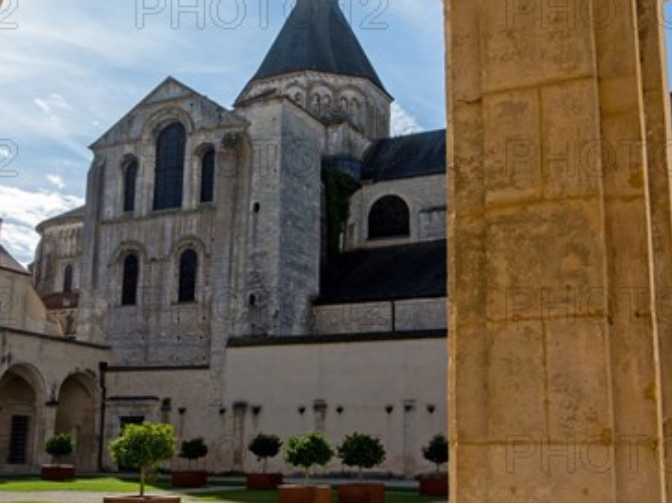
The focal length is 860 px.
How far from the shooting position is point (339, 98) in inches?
1514

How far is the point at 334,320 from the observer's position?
2982 cm

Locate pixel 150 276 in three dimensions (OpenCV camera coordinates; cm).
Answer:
(-682, 92, 3143)

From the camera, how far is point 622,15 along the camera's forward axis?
2.73 meters

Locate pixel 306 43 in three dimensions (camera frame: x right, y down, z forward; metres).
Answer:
(-1.38, -9.63, 39.68)

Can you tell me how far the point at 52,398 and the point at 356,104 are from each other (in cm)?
1898

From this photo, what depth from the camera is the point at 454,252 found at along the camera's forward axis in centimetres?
277

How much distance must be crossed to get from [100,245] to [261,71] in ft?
40.3

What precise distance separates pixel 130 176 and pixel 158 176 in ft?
4.72

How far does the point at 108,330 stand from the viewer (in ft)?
104

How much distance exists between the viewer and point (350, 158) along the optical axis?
119 feet

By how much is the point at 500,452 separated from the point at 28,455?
91.9ft

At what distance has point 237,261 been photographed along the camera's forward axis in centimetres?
2963

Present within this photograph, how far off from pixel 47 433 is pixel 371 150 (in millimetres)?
17753

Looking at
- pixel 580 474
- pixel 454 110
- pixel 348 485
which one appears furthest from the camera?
pixel 348 485

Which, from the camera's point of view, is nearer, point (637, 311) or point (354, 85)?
point (637, 311)

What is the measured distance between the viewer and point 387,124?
134 feet

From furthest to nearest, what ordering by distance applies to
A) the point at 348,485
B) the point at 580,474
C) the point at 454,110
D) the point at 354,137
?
the point at 354,137 > the point at 348,485 > the point at 454,110 > the point at 580,474

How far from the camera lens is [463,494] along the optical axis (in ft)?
8.49

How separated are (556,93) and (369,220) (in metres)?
31.0

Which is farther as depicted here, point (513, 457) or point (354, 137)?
point (354, 137)

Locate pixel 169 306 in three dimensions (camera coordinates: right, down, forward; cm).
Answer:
(-601, 197, 3078)

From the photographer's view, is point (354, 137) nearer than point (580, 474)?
No
